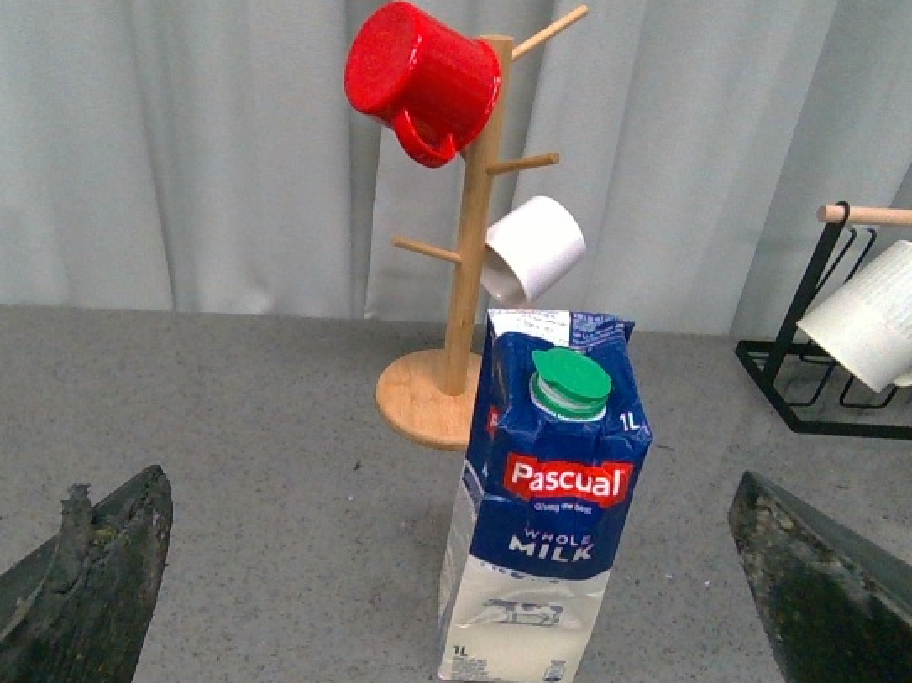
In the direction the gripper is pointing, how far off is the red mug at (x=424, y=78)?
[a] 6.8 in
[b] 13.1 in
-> [b]
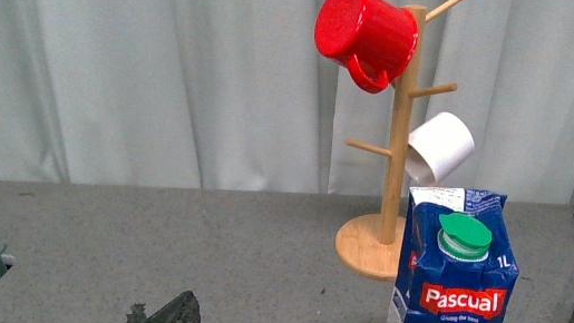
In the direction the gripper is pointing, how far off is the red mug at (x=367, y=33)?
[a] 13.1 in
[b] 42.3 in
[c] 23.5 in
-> [a]
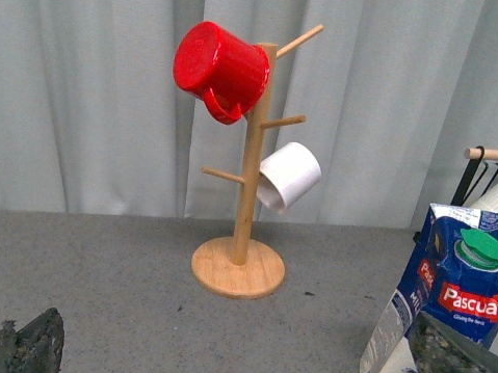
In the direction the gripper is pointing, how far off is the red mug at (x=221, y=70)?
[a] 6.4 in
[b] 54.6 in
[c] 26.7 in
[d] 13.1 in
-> [d]
